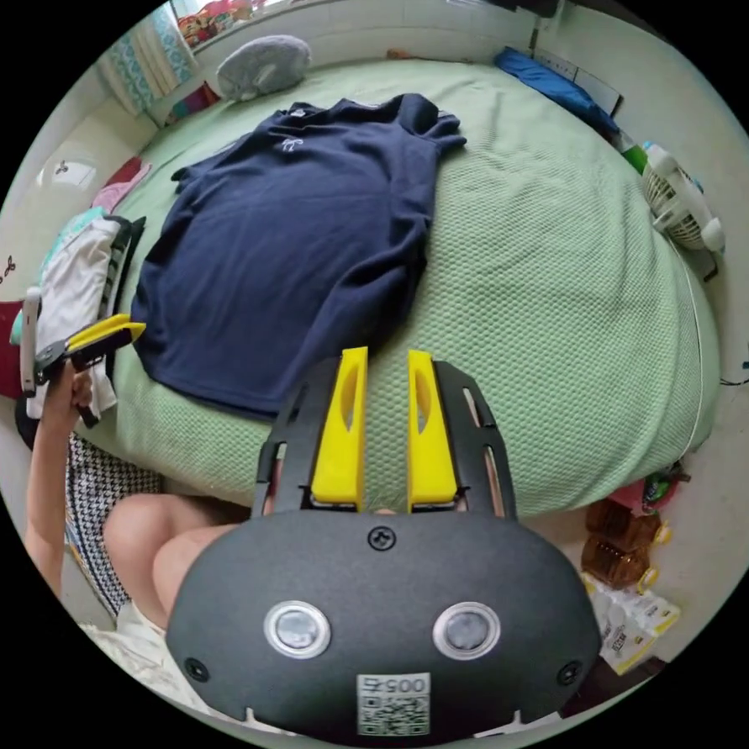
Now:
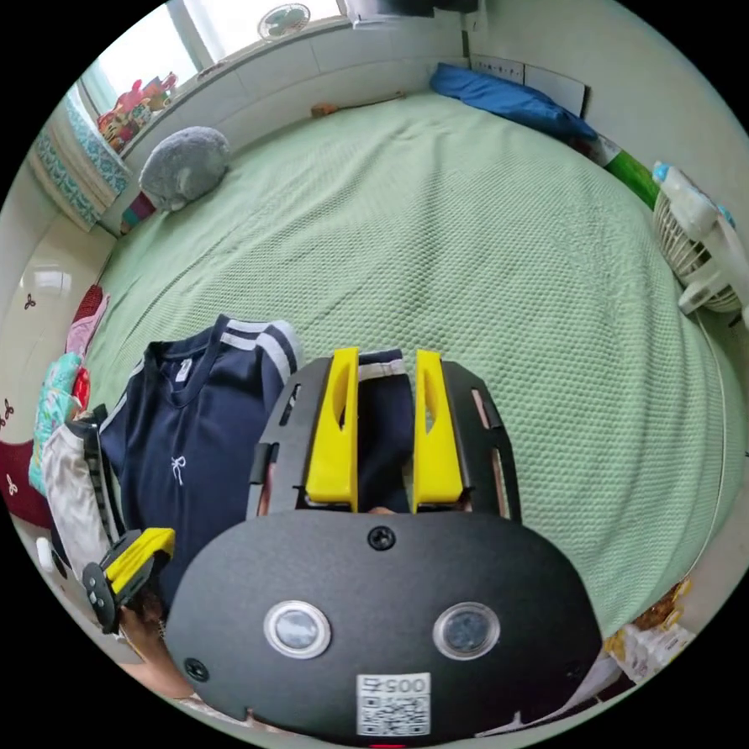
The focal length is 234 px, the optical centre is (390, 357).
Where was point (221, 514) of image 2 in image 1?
[308, 225]
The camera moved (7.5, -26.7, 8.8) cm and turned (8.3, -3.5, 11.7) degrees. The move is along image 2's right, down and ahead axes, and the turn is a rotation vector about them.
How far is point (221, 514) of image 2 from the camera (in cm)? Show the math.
Same point in image 1: (308, 225)
Lens distortion: too large to triangulate
Depth ≈ 17.9 cm
